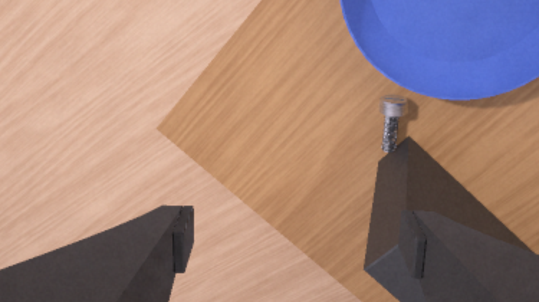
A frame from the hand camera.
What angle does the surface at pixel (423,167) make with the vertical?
around 0°
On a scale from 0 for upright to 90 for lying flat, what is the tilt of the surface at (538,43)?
around 33°
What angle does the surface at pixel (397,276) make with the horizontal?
around 0°
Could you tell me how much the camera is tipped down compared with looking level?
around 61°
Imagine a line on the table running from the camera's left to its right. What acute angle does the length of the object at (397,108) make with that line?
around 89°
